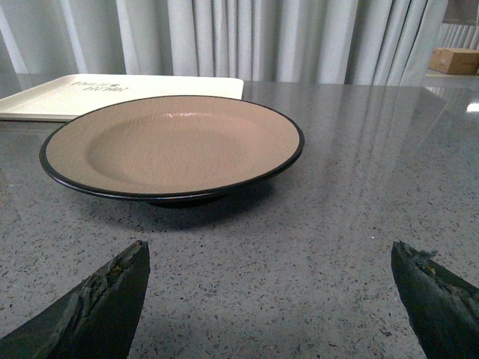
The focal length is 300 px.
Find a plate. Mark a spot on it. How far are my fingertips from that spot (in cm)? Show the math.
Where the fingertips would meet: pixel (263, 250), depth: about 10.0 cm
Plate: pixel (173, 143), depth: about 31.3 cm
Forward = object depth - fingertip depth = 31.3 - 10.0 = 21.3 cm
Right of the fingertips: about -7.8 cm
Down from the fingertips: about -6.4 cm
Distance = sqrt(forward^2 + right^2 + down^2) = sqrt(21.3^2 + (-7.8)^2 + (-6.4)^2) = 23.6 cm
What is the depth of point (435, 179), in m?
0.30
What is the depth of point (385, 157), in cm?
34.5
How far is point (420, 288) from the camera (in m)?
0.09
